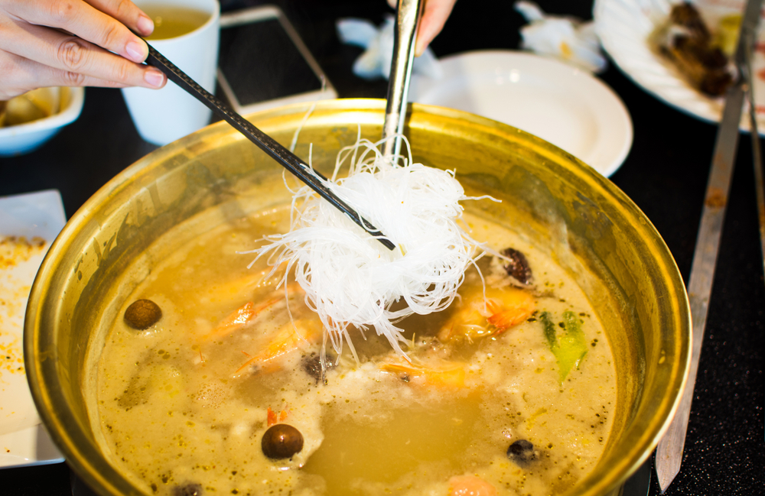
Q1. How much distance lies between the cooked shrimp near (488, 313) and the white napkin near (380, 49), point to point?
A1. approximately 224 mm

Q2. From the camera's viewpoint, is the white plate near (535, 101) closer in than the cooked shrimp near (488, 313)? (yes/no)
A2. no

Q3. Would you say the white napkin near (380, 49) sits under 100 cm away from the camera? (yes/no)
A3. yes

